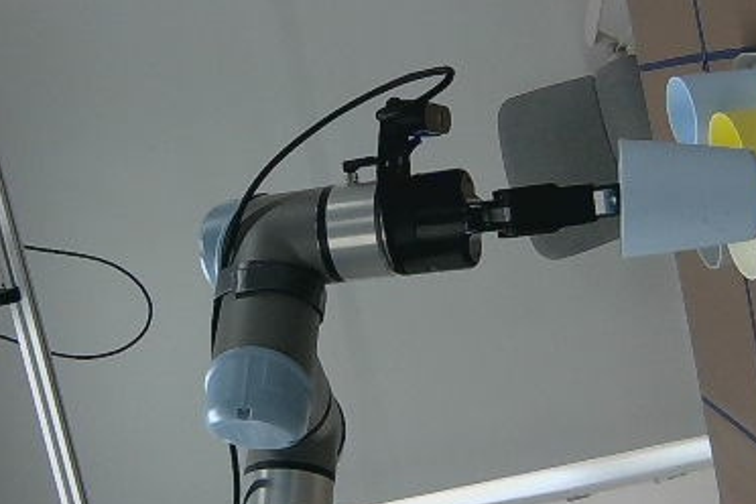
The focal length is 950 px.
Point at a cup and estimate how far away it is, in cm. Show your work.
Location: (691, 196)
Opposite edges: (691, 145), (691, 248)
Span in the image = 248 - 145 = 103 px
True span ≈ 7.3 cm
Depth = focal length · true span / span in the image = 950 · 7.3 / 103 = 67.3 cm
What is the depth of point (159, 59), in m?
2.537
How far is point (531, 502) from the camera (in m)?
2.457
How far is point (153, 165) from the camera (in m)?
2.556
